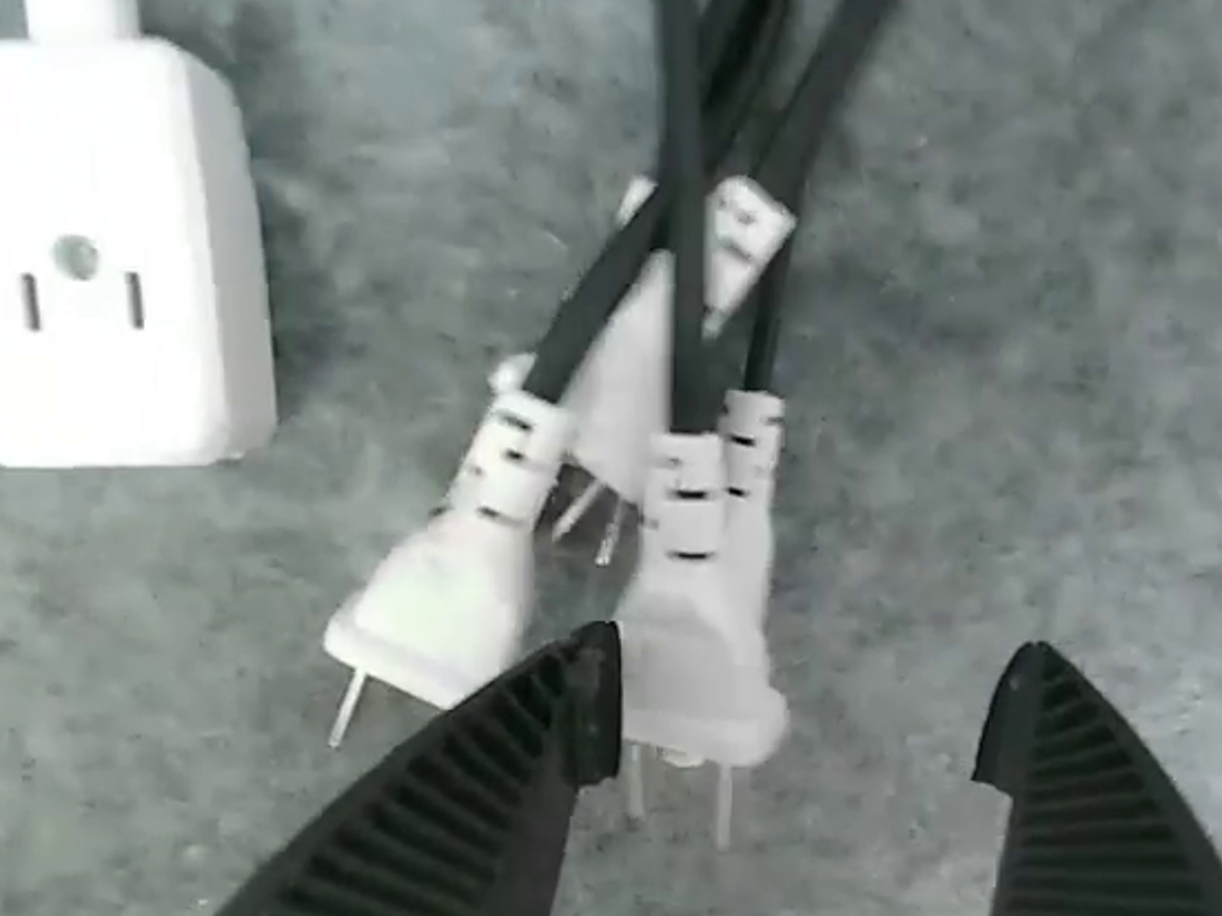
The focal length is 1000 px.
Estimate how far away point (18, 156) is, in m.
0.117
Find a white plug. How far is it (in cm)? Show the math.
Pixel: (438, 619)
Endpoints: (402, 543), (523, 633)
Size in pixels = sqrt((523 - 402)^2 + (633 - 543)^2) = 151 px
Real size: about 1.8 cm
Distance from the camera = focal length * real size / size in pixels = 1000 * 1.8 / 151 = 11.9 cm
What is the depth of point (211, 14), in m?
0.134
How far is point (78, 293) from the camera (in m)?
0.120
